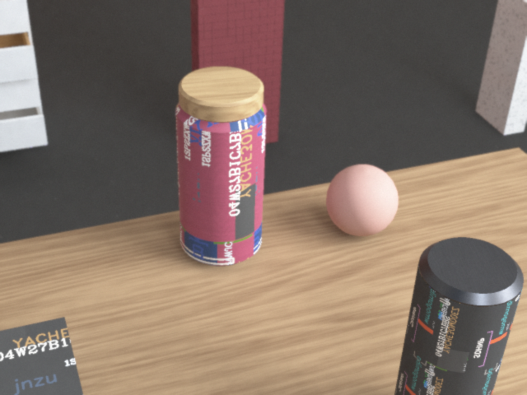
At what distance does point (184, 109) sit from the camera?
0.55 meters

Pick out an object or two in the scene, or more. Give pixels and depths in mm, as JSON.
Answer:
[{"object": "jar", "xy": [221, 164], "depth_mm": 553}]

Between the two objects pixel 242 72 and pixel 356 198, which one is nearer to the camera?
pixel 242 72

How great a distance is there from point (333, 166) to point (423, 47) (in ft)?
3.09

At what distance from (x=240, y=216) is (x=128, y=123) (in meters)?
2.00

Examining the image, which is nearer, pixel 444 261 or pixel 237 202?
pixel 444 261

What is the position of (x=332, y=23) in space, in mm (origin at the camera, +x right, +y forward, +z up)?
(274, 3224, 694)

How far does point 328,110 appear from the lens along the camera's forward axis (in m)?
2.64

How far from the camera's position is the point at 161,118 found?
100.93 inches

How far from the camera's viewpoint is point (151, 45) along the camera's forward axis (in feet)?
9.85

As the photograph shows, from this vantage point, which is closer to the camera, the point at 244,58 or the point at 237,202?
the point at 237,202

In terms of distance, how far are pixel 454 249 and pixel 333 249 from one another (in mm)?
216

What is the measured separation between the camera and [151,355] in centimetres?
53.6

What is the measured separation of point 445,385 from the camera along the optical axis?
428 millimetres

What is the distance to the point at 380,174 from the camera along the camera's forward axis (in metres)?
0.62

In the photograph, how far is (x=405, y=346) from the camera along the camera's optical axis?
44.6 centimetres

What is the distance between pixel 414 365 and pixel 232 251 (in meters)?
0.20

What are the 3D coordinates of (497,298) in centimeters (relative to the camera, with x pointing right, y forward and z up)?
(11.4, 39.5, -4.9)
